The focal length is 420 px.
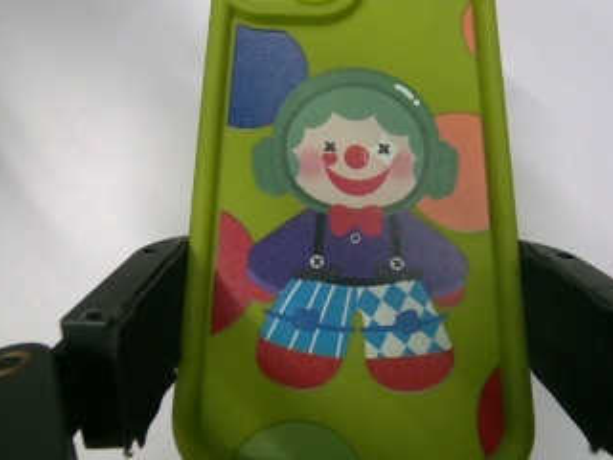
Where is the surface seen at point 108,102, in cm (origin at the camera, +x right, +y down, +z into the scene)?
(-8.4, -5.4, 17.6)

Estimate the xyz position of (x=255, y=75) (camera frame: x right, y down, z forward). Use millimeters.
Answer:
(-11, -34, 91)

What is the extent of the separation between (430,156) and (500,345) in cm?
4.0

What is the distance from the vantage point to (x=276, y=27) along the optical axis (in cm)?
9.4

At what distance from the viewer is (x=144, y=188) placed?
6.45 inches

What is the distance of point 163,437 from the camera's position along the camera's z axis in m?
0.130

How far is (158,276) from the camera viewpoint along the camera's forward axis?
71 mm

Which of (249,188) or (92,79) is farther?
(92,79)

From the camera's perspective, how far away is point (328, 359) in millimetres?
77

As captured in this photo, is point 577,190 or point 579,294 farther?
point 577,190

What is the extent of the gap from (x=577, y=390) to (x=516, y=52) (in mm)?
162

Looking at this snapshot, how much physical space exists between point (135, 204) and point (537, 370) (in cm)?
14.3

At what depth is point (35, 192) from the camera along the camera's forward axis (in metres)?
0.164

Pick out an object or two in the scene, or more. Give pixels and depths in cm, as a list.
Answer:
- case [353, 238]: 8.2 cm

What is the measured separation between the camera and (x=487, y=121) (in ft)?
0.288

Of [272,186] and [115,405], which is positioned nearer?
[115,405]

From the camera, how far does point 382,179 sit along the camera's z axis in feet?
0.280

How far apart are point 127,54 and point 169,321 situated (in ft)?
0.505
